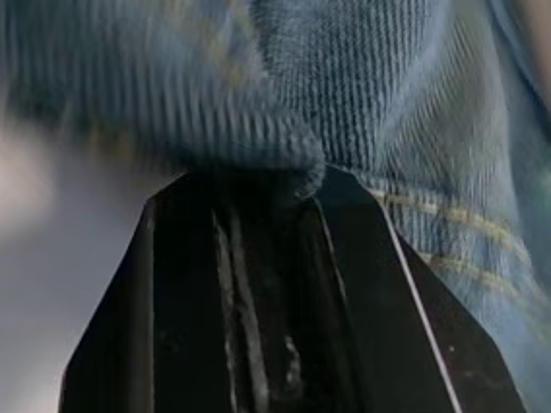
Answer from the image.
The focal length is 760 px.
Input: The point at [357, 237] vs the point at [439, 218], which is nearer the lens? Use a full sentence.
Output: Between the point at [357, 237] and the point at [439, 218], the one more in the foreground is the point at [357, 237].
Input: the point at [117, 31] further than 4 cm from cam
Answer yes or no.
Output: yes
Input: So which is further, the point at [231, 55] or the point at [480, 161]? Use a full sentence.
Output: From the camera's viewpoint, the farther of the point at [231, 55] and the point at [480, 161] is the point at [480, 161].
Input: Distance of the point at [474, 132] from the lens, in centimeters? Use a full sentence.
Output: The point at [474, 132] sits 12.0 cm from the camera.
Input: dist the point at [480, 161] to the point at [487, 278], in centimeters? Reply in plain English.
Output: Straight-line distance, the point at [480, 161] to the point at [487, 278]: 2.0 cm.
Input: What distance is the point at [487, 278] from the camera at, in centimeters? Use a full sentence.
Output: Relative to the camera, the point at [487, 278] sits at a depth of 12.4 cm.
